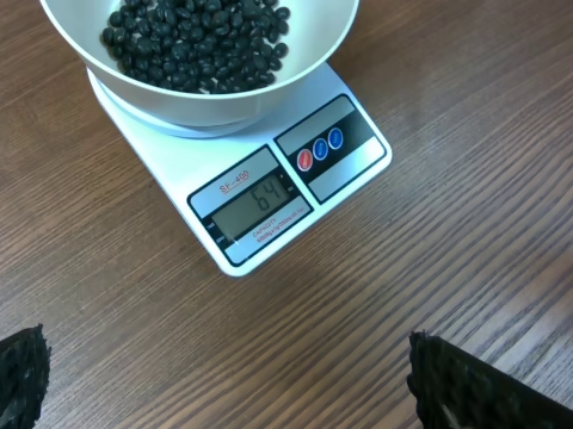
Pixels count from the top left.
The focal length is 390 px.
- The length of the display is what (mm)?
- 51 mm
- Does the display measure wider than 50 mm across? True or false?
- False
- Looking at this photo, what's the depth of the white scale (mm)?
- 258 mm
